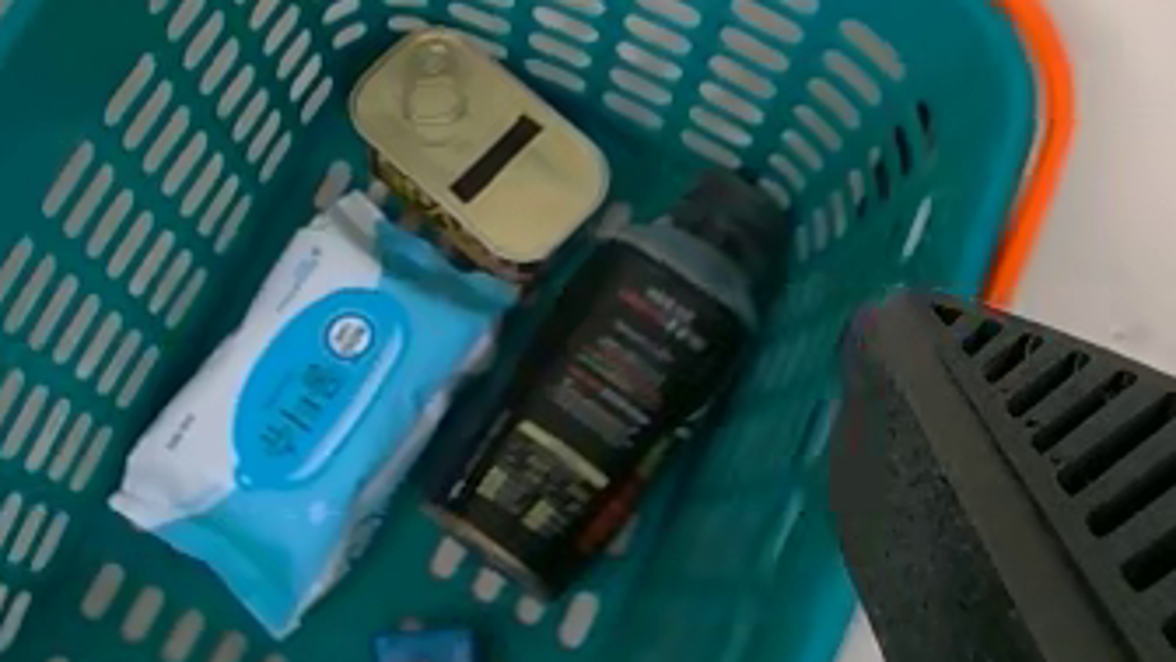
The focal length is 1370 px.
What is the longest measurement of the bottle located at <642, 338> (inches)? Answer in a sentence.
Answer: It measures roughly 6.7 inches.
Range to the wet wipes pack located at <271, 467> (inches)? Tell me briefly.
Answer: Depth: 18.8 inches.
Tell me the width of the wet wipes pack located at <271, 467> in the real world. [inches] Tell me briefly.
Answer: Something like 3.1 inches.
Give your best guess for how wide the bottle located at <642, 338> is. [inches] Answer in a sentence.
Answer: It measures about 2.4 inches.
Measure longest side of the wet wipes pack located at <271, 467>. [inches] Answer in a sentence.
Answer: I'd say 5.6 inches.
